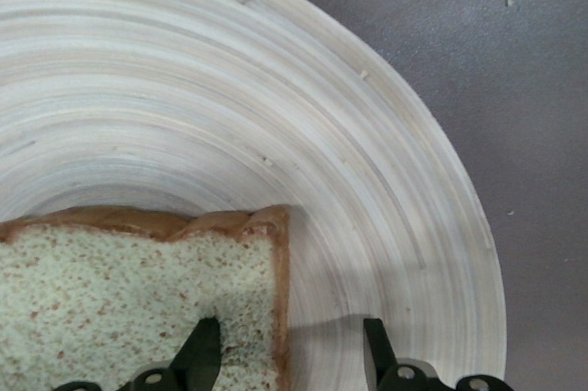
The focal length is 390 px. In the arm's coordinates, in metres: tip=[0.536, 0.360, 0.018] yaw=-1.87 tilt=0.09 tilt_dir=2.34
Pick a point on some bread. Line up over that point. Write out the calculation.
Bread: at (104, 289)
Where the gripper would land: (291, 336)
Gap right in the picture ≈ -0.071 m
Gap up in the picture ≈ 0.026 m
Picture right, in the arm's axes = (cos(yaw), sin(yaw)) = (cos(-1.87), sin(-1.87)) = (-0.295, -0.956)
Picture up, in the arm's axes = (-sin(yaw), cos(yaw)) = (0.956, -0.295)
Move = gap right × picture right + gap up × picture up = -0.071 × (-0.295, -0.956) + 0.026 × (0.956, -0.295) = (0.046, 0.060) m
Target = tip + move = (0.536, 0.360) + (0.046, 0.060) = (0.582, 0.420) m
Length of the move = √(0.046² + 0.060²) = 0.076 m
Lined up already (within 0.02 m)? 0.076 ≥ 0.02, so no
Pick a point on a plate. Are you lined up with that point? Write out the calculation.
Plate: at (170, 83)
Where the gripper would land: (291, 336)
Gap right in the picture ≈ -0.039 m
Gap up in the picture ≈ 0.103 m
Picture right, in the arm's axes = (cos(yaw), sin(yaw)) = (cos(-1.87), sin(-1.87)) = (-0.295, -0.956)
Picture up, in the arm's axes = (-sin(yaw), cos(yaw)) = (0.956, -0.295)
Move = gap right × picture right + gap up × picture up = -0.039 × (-0.295, -0.956) + 0.103 × (0.956, -0.295) = (0.110, 0.007) m
Target = tip + move = (0.536, 0.360) + (0.110, 0.007) = (0.646, 0.367) m
Length of the move = √(0.110² + 0.007²) = 0.110 m
Lined up (within 0.02 m)? 0.110 ≥ 0.02, so no
